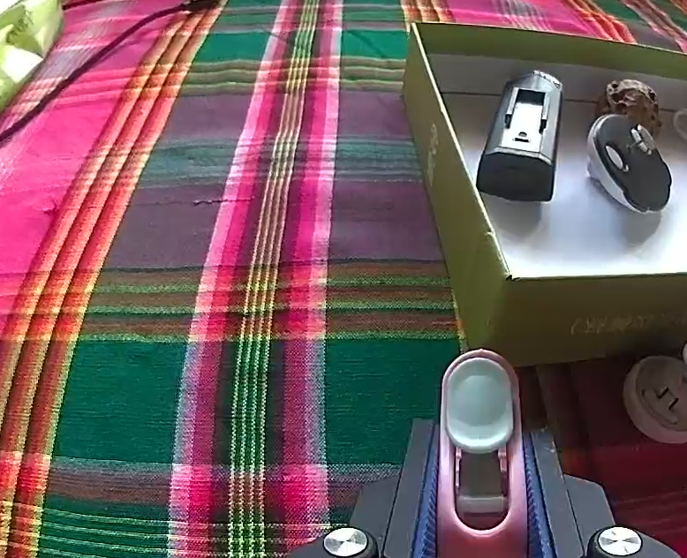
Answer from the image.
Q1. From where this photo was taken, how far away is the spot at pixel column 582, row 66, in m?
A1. 0.219

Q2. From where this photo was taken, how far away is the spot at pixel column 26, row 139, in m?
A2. 0.220

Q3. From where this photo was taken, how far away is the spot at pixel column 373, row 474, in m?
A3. 0.123

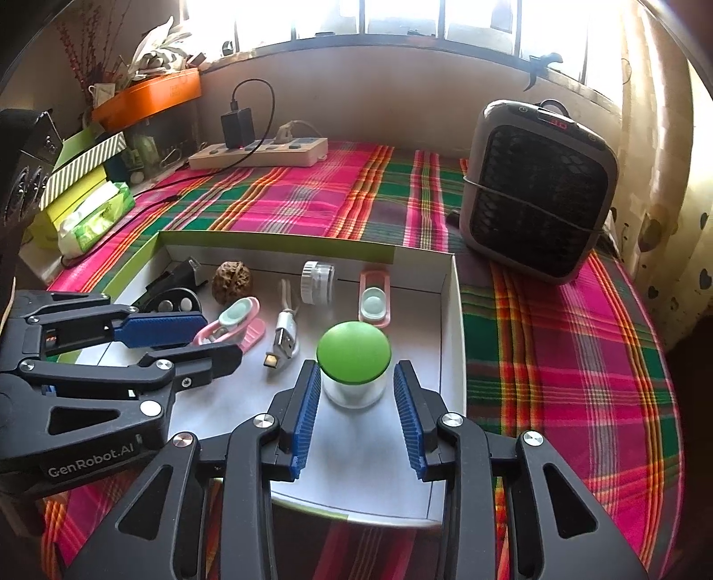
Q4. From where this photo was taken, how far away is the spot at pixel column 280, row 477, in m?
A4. 0.065

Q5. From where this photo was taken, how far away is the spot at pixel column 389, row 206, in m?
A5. 0.267

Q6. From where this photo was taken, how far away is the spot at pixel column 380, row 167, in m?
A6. 0.353

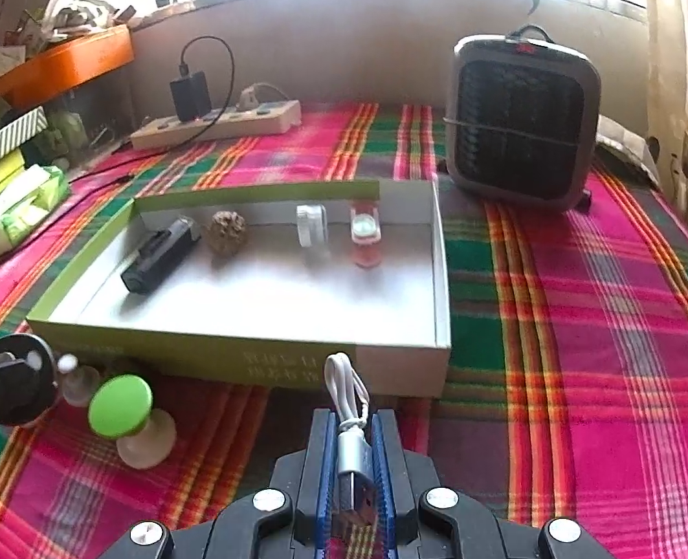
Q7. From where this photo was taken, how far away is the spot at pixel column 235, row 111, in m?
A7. 0.510

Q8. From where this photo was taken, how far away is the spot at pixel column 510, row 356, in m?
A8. 0.188

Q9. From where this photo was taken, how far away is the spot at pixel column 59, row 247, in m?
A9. 0.330

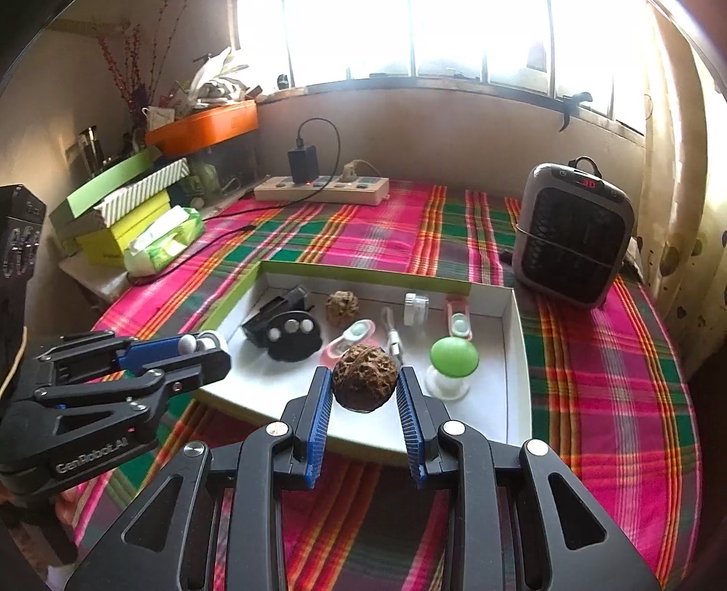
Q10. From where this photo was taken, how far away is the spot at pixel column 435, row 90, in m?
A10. 0.403

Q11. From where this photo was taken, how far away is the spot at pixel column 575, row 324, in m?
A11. 0.221

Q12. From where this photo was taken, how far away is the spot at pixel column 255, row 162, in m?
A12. 0.601

